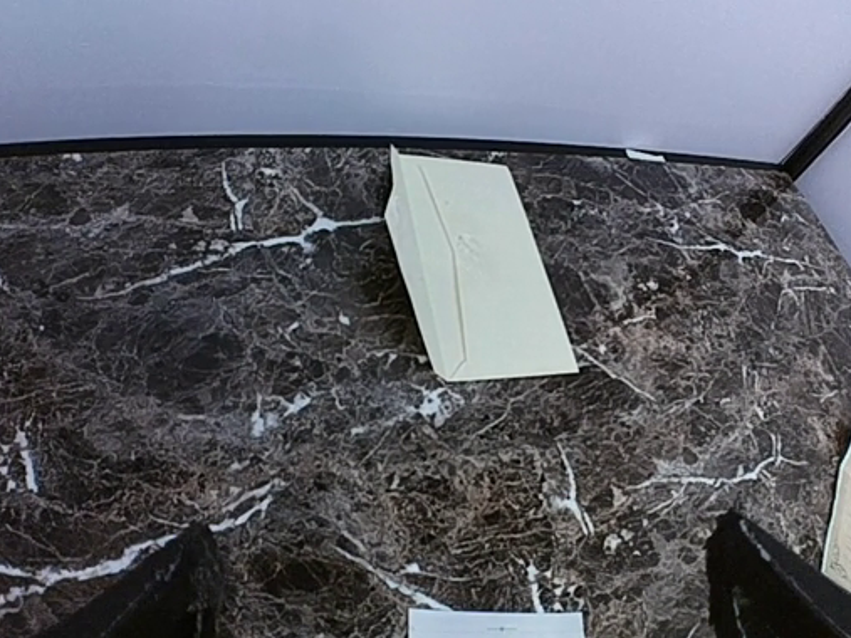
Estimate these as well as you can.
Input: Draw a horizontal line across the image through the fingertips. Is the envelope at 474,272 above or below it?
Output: In the image, the envelope at 474,272 is above the fingertips.
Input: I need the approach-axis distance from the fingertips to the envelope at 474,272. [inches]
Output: The remaining forward travel before the fingers are even with the envelope at 474,272 is 13.8 in.
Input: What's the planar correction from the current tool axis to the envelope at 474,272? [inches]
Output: The sideways and vertical offset from the gripper's axis to the envelope at 474,272 is 0.4 in right and 4.4 in down.
